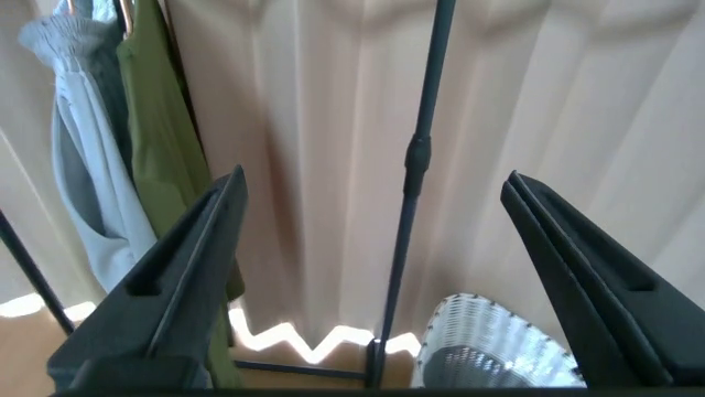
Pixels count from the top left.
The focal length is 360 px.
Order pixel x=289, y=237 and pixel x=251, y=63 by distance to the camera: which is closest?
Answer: Pixel x=251, y=63
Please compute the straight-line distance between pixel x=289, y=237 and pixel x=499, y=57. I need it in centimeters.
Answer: Roughly 60.5 cm
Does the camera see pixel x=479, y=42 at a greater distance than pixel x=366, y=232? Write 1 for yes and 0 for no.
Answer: 0
